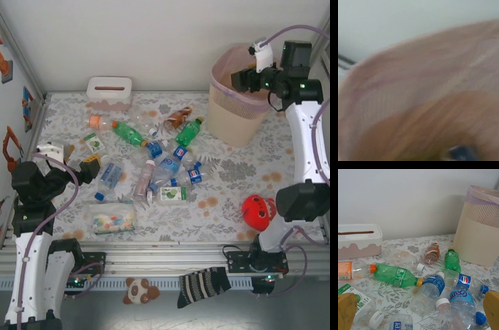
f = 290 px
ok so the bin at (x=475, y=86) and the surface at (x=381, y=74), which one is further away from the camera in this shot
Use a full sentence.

Given the bin at (x=475, y=86) and the surface at (x=381, y=74), the farther one from the lens is the bin at (x=475, y=86).

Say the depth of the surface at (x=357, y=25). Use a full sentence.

The surface at (x=357, y=25) lies at roughly 56.7 centimeters from the camera.

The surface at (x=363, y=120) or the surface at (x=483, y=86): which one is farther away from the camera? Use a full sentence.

As for the surface at (x=363, y=120) and the surface at (x=483, y=86), the farther away is the surface at (x=483, y=86).

